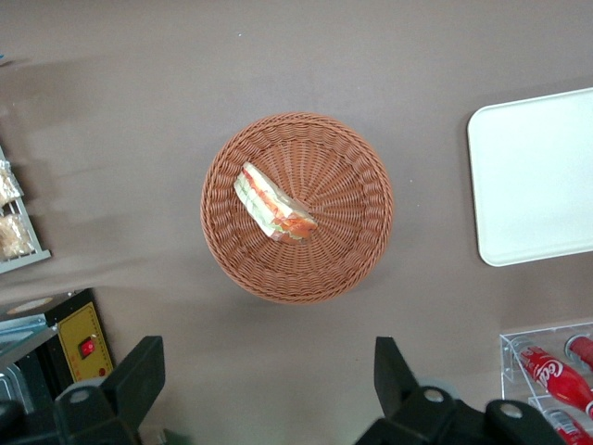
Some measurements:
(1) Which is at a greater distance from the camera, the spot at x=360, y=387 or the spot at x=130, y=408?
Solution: The spot at x=360, y=387.
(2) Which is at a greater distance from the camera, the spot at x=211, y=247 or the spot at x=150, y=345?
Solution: The spot at x=211, y=247.
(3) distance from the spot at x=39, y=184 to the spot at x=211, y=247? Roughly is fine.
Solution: 32 cm.
